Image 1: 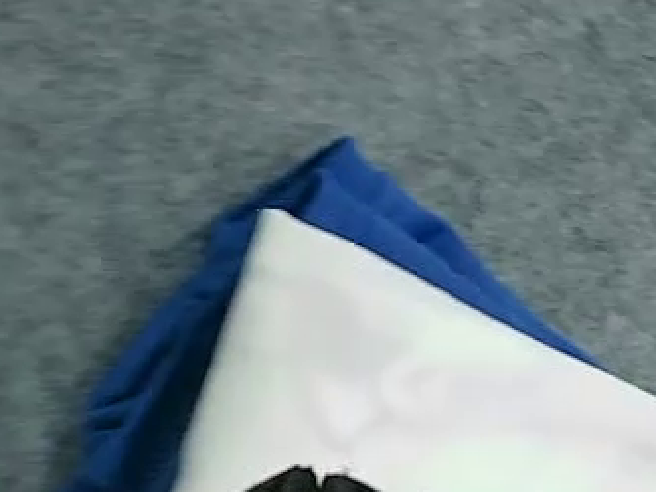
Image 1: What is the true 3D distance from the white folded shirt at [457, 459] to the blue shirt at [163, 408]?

about 7.9 cm

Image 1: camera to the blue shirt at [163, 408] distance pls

about 23.6 cm

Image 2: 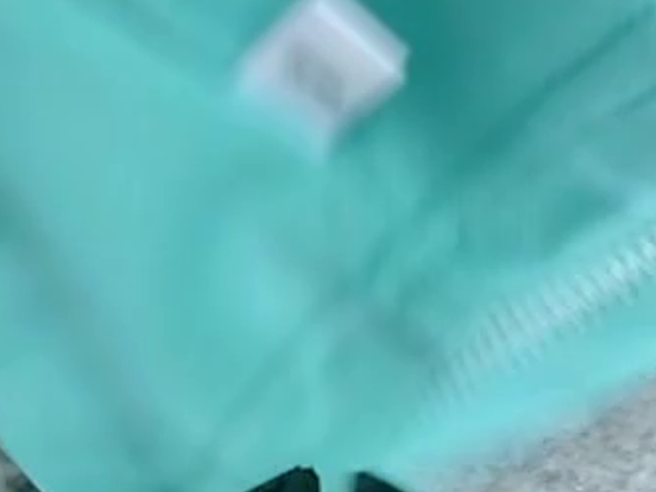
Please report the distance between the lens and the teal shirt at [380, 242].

about 13.8 cm

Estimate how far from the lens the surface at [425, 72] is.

about 13.4 cm

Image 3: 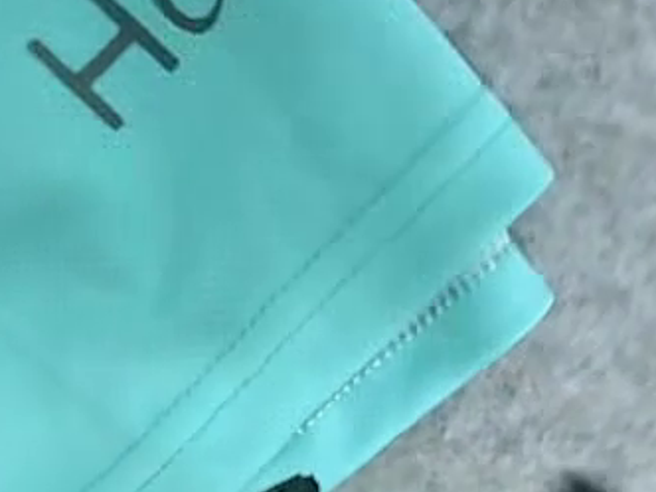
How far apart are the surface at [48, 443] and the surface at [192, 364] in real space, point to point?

about 3.0 cm

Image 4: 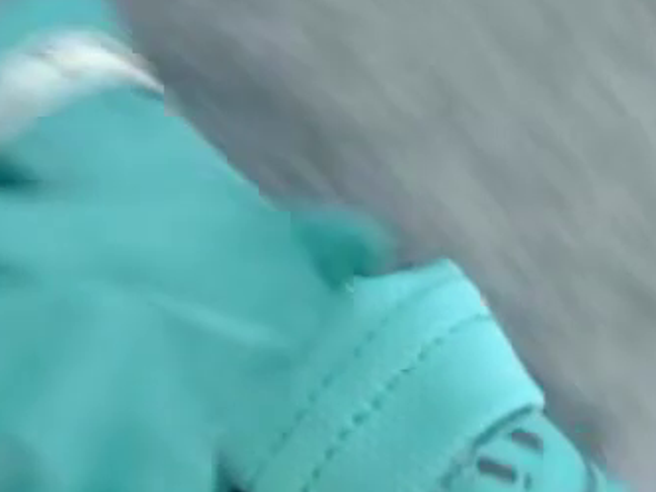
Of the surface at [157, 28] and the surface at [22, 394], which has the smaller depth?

the surface at [22, 394]

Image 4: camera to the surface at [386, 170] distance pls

about 22.7 cm

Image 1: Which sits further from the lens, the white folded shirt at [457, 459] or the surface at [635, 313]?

the surface at [635, 313]

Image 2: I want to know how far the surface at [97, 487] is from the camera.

about 14.8 cm

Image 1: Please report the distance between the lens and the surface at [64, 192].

about 26.8 cm

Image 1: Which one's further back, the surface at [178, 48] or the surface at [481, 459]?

the surface at [178, 48]

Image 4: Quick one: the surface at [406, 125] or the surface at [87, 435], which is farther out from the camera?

the surface at [406, 125]

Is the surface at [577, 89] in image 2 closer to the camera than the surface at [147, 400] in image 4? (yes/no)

yes

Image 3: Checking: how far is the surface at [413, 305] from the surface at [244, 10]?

about 5.8 cm

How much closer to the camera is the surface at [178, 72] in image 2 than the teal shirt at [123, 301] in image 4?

4.4 cm

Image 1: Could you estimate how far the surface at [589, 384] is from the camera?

about 24.3 cm

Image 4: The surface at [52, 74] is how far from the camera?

about 19.2 cm

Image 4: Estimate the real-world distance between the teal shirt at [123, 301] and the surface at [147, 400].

about 2.0 cm

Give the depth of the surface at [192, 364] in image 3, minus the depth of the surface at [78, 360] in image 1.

-9.0 cm

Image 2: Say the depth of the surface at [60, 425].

about 14.7 cm

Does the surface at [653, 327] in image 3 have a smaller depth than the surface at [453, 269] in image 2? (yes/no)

no

